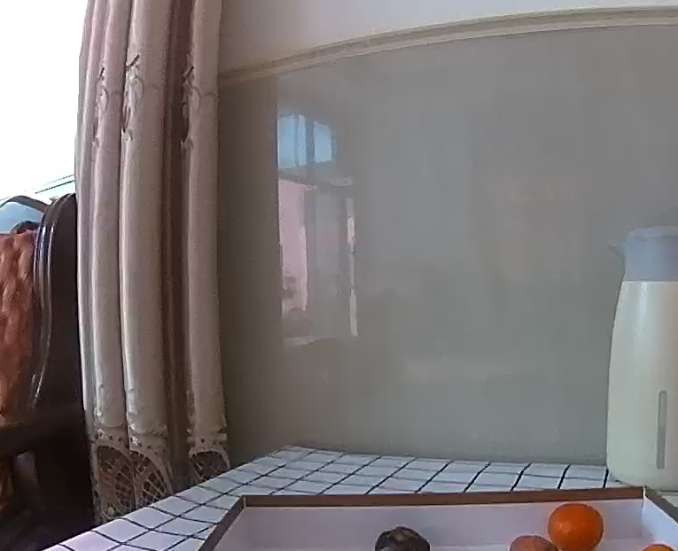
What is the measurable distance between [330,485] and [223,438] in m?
0.26

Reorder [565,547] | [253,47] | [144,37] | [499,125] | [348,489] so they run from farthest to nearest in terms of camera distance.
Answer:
[253,47], [144,37], [499,125], [348,489], [565,547]

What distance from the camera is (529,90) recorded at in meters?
0.80

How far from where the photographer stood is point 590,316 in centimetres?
74.8

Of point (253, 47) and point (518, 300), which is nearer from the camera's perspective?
point (518, 300)

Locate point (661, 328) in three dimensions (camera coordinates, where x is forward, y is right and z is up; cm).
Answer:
(60.8, 32.2, -4.4)

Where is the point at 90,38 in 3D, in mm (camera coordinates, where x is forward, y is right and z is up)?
(951, -396, 387)

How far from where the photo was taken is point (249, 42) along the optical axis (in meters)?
1.00

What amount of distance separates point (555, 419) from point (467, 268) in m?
0.22

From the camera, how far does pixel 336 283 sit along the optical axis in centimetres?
90.0

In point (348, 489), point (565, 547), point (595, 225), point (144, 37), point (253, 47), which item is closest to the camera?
point (565, 547)

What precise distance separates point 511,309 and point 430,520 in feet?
1.20

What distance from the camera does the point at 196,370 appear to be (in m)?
0.89

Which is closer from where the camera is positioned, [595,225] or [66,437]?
[595,225]

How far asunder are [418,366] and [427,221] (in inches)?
7.36

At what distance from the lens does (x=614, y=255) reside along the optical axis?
2.427 feet

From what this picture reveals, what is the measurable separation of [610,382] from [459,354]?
0.21 m

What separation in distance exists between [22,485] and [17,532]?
7.2cm

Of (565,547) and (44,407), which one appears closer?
(565,547)

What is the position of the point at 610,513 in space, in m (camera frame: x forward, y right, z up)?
(0.474, 0.217, -0.187)

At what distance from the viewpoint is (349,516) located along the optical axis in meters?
0.50

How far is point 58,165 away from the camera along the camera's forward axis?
1.30 m

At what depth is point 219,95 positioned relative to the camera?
3.317 feet
